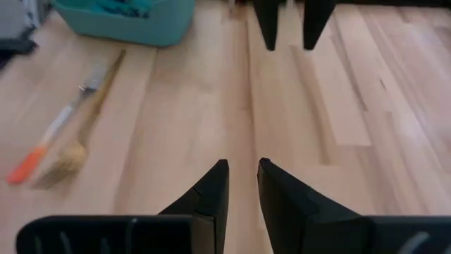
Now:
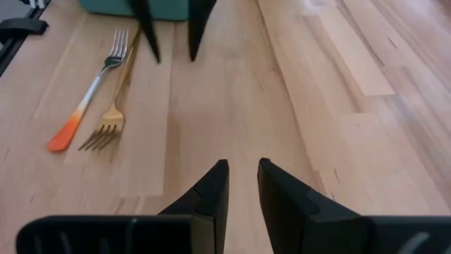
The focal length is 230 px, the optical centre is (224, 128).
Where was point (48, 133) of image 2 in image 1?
[11, 163]
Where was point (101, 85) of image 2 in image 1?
[72, 115]
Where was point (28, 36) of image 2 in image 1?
[13, 56]
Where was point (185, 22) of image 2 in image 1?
[167, 50]
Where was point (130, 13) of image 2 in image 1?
[116, 36]
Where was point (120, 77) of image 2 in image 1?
[90, 108]
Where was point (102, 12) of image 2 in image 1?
[88, 35]
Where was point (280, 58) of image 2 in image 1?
[255, 95]
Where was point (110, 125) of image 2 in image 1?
[70, 159]
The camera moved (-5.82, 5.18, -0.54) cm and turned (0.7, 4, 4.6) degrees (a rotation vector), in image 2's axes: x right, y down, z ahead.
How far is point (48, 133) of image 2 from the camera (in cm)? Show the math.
In image 1: (11, 163)
Lens distortion: small
Without the rotation = (11, 163) rotated by (-0.7, -4, -4.6) degrees = (-18, 187)
Parallax in x = -18 - 48 = -66 px
Pixels from centre = -18 - 224 = -242 px
Depth = (focal length × move right - pixels from centre × move ahead) / parallax = (230 × (-5.82) - (-242) × (-0.54)) / (-66) = (-1338.6 - 130.68) / (-66) = -1469.28 / (-66) = 22.3 cm
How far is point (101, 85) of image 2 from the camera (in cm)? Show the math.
In image 1: (72, 115)
Lens distortion: small
Without the rotation = (72, 115) rotated by (-0.7, -4, -4.6) degrees = (47, 131)
Parallax in x = 47 - 101 = -54 px
Pixels from centre = 47 - 224 = -177 px
Depth = (focal length × move right - pixels from centre × move ahead) / parallax = (230 × (-5.82) - (-177) × (-0.54)) / (-54) = (-1338.6 - 95.58) / (-54) = -1434.18 / (-54) = 26.6 cm
